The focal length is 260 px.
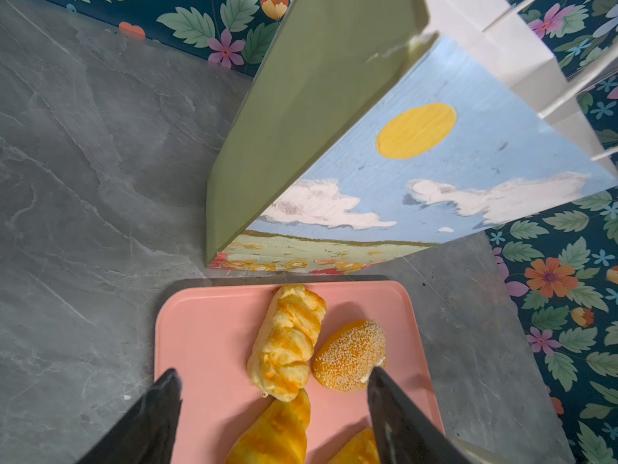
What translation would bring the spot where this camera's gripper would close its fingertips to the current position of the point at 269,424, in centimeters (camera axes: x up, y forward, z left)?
(-12.0, 14.9, 2.5)

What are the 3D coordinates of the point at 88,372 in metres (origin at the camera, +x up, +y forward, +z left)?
(-0.111, 0.194, 0.185)

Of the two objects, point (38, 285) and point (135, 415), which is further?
point (38, 285)

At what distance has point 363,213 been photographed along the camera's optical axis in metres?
0.179

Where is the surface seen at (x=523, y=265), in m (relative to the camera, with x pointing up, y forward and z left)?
(-0.080, 0.734, -0.538)

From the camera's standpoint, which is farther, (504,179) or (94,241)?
(94,241)

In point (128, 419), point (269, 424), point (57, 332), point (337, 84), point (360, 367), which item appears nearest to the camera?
point (128, 419)

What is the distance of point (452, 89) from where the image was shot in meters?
0.094

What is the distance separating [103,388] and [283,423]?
6.42 inches

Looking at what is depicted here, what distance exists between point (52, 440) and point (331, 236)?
25.9 cm

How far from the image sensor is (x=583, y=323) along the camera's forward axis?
653mm

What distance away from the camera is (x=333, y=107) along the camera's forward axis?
0.112 meters

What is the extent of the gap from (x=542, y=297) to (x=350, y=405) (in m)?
0.633

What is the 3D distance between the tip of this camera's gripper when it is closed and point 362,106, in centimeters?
10.0

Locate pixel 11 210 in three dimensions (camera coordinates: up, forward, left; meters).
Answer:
(0.018, 0.195, 0.262)

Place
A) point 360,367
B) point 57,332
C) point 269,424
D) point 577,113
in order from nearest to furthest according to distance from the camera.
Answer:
1. point 57,332
2. point 577,113
3. point 269,424
4. point 360,367

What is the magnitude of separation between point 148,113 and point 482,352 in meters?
0.683

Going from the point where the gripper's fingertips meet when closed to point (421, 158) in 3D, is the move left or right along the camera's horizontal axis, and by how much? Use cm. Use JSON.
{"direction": "right", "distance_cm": 6.4}

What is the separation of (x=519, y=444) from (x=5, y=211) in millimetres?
808

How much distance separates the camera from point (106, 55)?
0.290 m

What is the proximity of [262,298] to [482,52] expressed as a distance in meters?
0.288

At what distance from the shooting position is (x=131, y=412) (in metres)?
0.066

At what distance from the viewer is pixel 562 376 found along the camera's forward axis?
2.206 ft

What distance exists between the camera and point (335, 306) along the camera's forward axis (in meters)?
0.367

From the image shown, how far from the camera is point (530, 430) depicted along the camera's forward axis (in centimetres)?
55.1

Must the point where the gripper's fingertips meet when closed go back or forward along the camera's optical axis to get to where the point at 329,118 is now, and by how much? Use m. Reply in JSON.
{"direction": "forward", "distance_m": 0.022}
